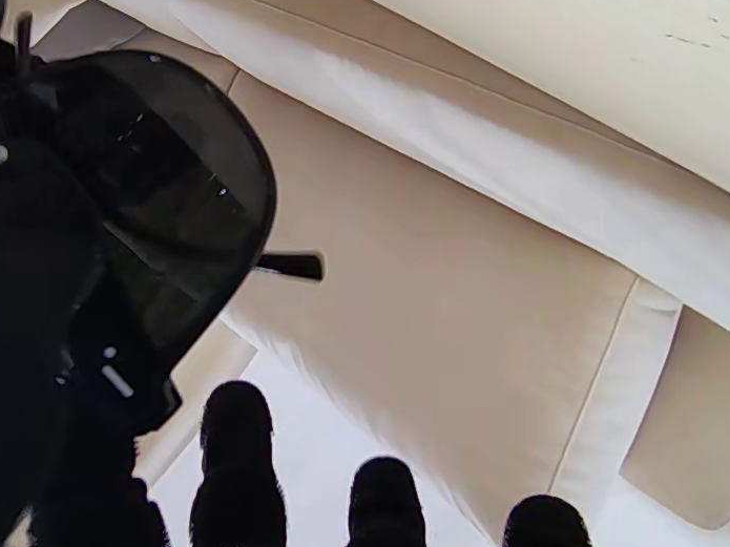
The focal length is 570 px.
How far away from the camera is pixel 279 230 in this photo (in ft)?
1.71

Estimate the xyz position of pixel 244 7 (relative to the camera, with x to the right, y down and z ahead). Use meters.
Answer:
(-0.128, -0.278, 0.596)

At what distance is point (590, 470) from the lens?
428 millimetres

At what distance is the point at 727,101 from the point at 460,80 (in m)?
0.21

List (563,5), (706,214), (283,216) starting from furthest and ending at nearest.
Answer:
1. (283,216)
2. (706,214)
3. (563,5)

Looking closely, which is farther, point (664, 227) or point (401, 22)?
point (401, 22)

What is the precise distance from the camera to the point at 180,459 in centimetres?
52.7

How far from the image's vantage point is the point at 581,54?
39.5cm

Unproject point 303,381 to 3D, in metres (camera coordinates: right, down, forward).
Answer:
(-0.057, 0.098, 0.514)

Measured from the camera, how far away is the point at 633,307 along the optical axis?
437mm

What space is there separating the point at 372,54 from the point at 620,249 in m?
0.27

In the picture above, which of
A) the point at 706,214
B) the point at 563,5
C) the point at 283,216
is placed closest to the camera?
the point at 563,5

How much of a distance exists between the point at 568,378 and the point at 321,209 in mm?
242

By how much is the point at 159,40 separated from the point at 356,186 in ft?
1.06

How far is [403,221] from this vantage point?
1.635 feet

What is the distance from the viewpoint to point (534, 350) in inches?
17.72

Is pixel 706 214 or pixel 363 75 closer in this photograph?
pixel 706 214

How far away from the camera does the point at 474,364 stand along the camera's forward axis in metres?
0.46

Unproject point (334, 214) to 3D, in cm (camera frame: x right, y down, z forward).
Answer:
(-2.9, -5.2, 51.4)

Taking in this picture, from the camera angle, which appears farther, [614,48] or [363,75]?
[363,75]

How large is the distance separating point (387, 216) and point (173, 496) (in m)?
0.33

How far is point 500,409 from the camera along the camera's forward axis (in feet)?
1.47

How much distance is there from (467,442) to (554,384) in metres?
0.08
